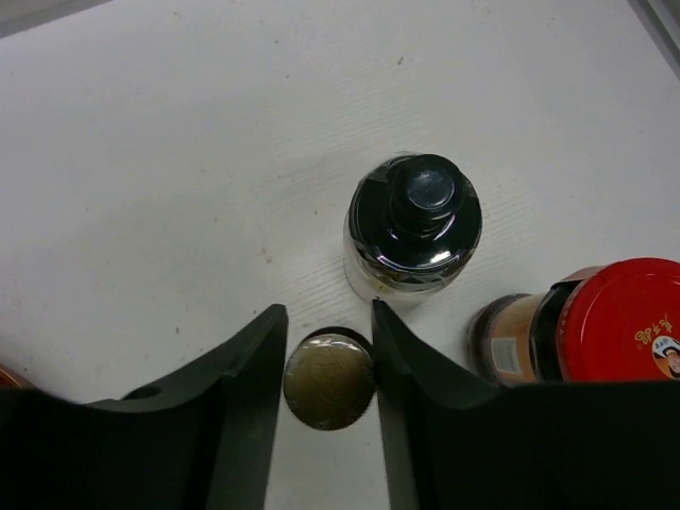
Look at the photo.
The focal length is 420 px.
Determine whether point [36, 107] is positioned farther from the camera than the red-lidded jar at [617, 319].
yes
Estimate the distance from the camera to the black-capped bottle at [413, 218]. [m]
0.160 m
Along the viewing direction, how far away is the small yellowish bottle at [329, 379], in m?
0.126 m
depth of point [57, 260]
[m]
0.287 m
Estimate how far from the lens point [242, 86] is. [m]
0.313 m
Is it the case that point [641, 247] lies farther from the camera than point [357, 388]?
yes
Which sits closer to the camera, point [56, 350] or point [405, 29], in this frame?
point [56, 350]
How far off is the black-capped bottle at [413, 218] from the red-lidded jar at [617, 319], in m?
0.079 m
